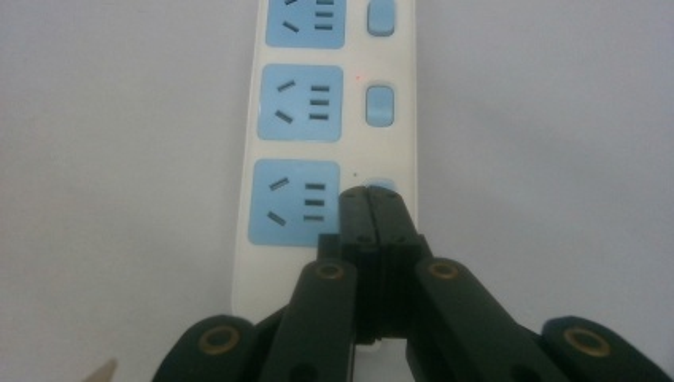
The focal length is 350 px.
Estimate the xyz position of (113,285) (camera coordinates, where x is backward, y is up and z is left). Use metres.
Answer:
(-0.156, -0.043, 0.102)

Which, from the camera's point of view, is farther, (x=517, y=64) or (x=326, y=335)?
(x=517, y=64)

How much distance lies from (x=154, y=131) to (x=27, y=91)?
0.069 m

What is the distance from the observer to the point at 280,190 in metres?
0.136

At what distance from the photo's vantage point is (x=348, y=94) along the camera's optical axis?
0.474 feet

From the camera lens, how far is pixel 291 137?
0.461 feet

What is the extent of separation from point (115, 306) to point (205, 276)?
0.042 m

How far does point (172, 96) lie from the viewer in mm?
174

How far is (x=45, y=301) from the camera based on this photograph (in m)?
0.155

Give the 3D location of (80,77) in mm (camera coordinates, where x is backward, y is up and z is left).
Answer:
(-175, 58, 131)

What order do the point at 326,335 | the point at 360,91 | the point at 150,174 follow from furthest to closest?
the point at 150,174, the point at 360,91, the point at 326,335

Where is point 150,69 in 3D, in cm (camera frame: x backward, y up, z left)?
(-17.7, 6.2, 9.6)

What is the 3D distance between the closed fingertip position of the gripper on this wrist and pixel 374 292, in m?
0.036

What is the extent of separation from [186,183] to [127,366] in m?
0.084

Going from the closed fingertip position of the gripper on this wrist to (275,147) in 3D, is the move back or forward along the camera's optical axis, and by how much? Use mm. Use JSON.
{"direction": "forward", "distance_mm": 27}

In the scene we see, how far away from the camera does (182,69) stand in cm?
17.7

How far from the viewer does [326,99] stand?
14.4 centimetres

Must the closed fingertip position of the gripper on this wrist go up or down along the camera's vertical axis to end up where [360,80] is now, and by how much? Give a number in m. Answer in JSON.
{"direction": "up", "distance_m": 0.053}

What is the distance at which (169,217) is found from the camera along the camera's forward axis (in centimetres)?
16.3

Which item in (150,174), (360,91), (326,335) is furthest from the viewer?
(150,174)

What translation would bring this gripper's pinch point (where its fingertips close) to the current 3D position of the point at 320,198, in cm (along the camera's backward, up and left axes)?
(-2.3, 0.4, 1.5)

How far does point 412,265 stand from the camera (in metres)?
0.080

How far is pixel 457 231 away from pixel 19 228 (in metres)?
0.205

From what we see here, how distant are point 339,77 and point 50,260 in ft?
0.512

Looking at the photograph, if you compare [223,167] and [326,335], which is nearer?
[326,335]

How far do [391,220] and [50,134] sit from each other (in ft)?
0.586
